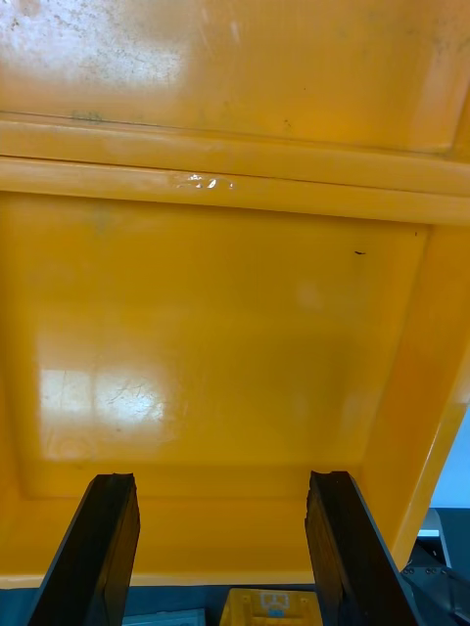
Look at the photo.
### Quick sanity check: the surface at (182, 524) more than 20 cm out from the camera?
yes

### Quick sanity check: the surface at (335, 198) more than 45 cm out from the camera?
no

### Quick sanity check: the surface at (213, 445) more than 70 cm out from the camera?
no

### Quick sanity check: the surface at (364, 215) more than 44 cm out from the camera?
no

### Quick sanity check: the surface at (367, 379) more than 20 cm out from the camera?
yes

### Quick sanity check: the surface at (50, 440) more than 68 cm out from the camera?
no

